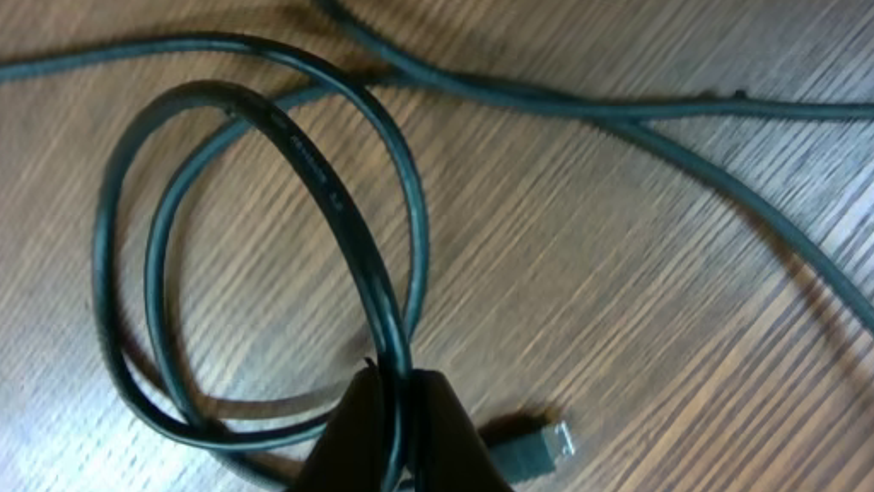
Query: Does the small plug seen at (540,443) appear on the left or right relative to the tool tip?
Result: right
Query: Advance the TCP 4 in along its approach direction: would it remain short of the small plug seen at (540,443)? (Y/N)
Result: N
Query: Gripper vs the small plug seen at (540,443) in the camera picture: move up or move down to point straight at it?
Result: down
